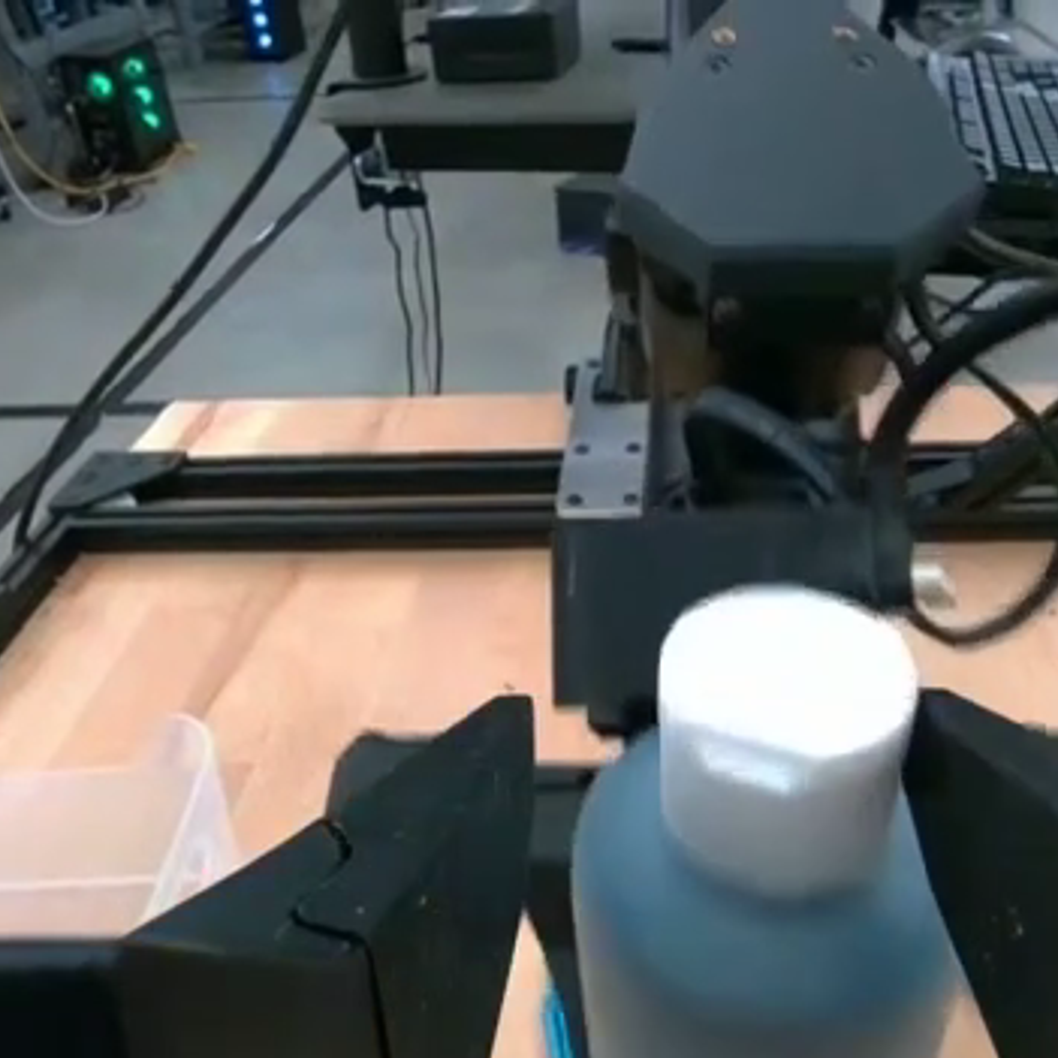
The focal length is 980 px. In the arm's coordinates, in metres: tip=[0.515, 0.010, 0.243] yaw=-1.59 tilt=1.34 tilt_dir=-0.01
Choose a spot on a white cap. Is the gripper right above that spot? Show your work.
White cap: at (785, 709)
Where the gripper would land: (709, 722)
Gap right in the image ≈ 0.007 m
Gap up in the image ≈ -0.009 m
Image right, in the arm's axes = (cos(yaw), sin(yaw)) = (cos(-1.59), sin(-1.59)) = (-0.019, -1.000)
Image up, in the arm's axes = (-sin(yaw), cos(yaw)) = (1.000, -0.019)
Move = gap right × image right + gap up × image up = 0.007 × (-0.019, -1.000) + (-0.009) × (1.000, -0.019) = (-0.009, -0.007) m
Goal = tip + move = (0.515, 0.010) + (-0.009, -0.007) = (0.506, 0.003) m
Distance to move = √((-0.009)² + (-0.007)²) = 0.011 m
Lined up (within 0.02 m)? 0.011 < 0.02, so yes
